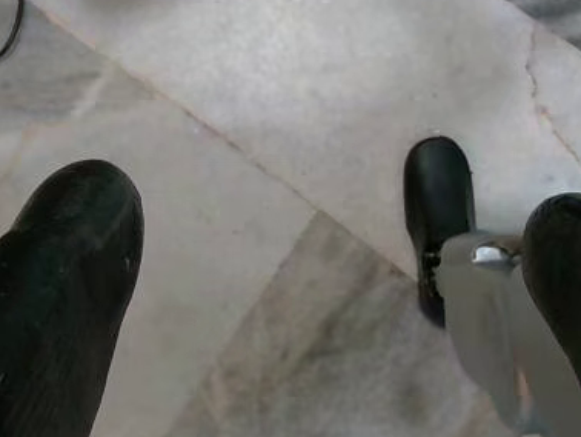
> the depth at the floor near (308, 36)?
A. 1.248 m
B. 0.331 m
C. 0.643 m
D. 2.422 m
C
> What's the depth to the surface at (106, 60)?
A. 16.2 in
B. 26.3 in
B
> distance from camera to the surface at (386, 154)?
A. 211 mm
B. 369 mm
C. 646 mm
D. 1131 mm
C
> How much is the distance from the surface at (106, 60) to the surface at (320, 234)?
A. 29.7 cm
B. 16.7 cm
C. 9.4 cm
A
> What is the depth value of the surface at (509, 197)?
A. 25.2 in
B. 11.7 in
A
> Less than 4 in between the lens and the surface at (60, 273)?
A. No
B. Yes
B
